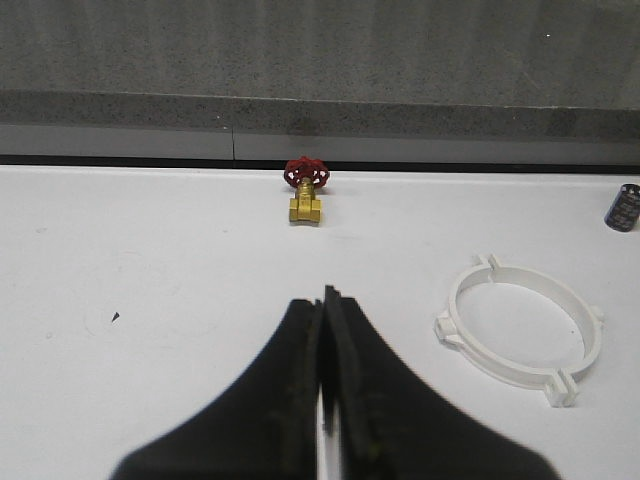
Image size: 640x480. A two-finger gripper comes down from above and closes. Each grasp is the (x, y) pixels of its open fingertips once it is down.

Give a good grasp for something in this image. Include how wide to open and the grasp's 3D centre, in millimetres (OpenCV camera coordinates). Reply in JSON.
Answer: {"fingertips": [[439, 286], [470, 300]], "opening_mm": 30, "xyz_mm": [126, 71, 461]}

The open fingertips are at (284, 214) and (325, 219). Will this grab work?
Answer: Yes

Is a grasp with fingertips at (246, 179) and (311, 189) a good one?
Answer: No

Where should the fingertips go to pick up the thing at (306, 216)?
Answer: [[281, 199], [335, 213]]

